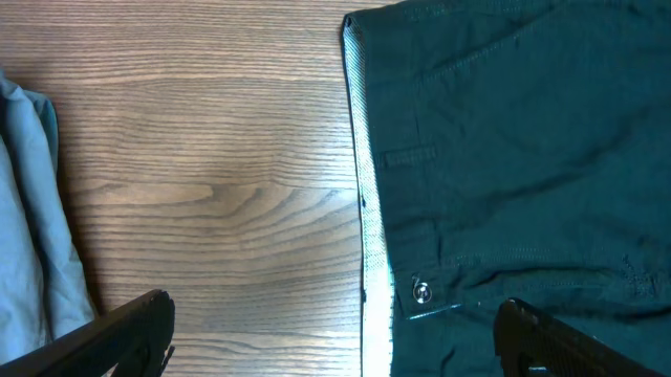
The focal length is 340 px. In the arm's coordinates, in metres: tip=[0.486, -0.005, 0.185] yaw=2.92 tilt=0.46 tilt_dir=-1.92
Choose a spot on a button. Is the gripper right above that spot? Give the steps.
Button: pixel (420, 291)
Going straight down, the gripper lands at: (321, 230)
Gap right in the picture ≈ 0.082 m
Gap up in the picture ≈ -0.050 m
Picture right, in the arm's axes = (cos(yaw), sin(yaw)) = (cos(2.92), sin(2.92)) = (-0.976, 0.220)
Picture up, in the arm's axes = (-sin(yaw), cos(yaw)) = (-0.220, -0.976)
Move = gap right × picture right + gap up × picture up = 0.082 × (-0.976, 0.220) + (-0.050) × (-0.220, -0.976) = (-0.069, 0.067) m
Target = tip + move = (0.486, -0.005) + (-0.069, 0.067) = (0.417, 0.062) m
Distance to move = √((-0.069)² + 0.067²) = 0.096 m
Lined up (within 0.02 m)? 0.096 ≥ 0.02, so no
